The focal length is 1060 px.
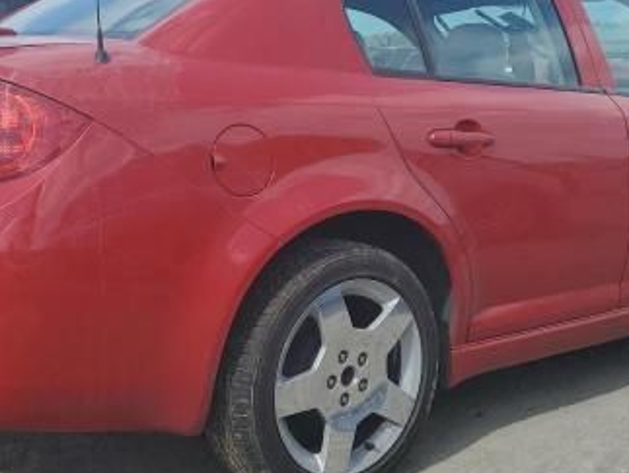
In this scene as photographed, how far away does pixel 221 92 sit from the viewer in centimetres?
264

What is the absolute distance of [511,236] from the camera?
3.27 m

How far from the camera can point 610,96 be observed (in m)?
3.70

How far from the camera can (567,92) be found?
3557mm

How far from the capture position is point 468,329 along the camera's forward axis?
3250 mm

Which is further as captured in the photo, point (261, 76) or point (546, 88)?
point (546, 88)

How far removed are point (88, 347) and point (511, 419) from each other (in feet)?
5.61

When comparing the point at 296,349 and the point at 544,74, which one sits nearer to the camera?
the point at 296,349

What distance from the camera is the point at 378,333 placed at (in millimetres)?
2961

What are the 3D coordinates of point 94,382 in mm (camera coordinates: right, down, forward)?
(-520, 345, 2520)

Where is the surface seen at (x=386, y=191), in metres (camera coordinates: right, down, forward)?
(0.20, -0.12, 2.90)

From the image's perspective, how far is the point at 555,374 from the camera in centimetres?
414

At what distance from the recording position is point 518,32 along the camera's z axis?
3.59m

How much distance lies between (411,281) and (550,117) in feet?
2.63

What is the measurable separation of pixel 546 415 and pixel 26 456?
5.67ft

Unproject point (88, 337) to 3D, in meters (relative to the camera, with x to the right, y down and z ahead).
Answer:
(-0.52, 0.23, 2.47)

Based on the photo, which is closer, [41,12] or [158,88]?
[158,88]

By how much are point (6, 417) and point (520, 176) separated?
1.67m

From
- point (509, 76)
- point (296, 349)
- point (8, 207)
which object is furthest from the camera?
point (509, 76)

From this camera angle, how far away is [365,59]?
3.03 m

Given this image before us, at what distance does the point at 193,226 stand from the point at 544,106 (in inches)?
55.2

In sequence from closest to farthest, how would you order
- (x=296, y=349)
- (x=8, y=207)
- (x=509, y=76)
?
1. (x=8, y=207)
2. (x=296, y=349)
3. (x=509, y=76)

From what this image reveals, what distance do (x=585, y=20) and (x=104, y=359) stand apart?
2201mm
